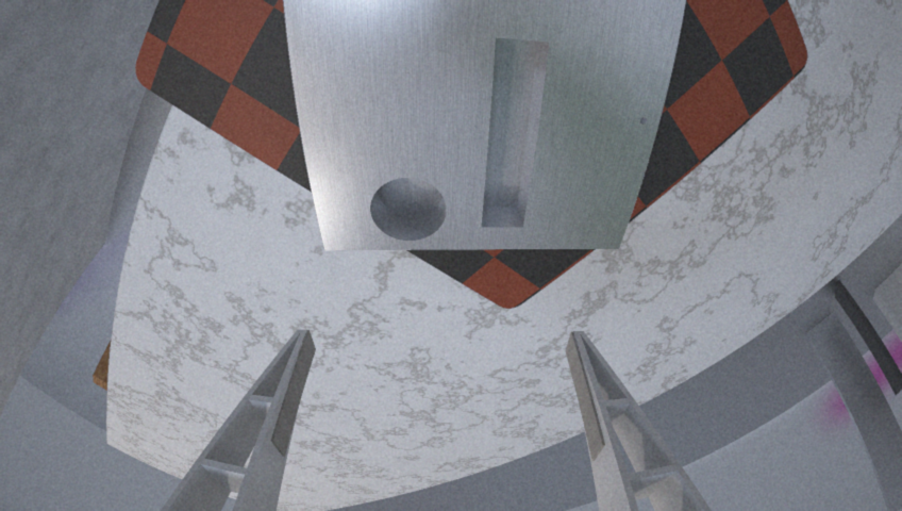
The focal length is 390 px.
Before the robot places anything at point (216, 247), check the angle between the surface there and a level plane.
About 0 deg
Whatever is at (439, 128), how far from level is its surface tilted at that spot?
About 0 deg
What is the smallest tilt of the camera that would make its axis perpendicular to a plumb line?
About 49 deg
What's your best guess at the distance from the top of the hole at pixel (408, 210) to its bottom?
About 2.8 cm
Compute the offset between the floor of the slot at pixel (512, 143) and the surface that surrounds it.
About 2.3 cm
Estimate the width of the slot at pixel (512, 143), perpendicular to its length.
About 2.7 cm
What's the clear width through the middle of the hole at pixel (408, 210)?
About 4.6 cm
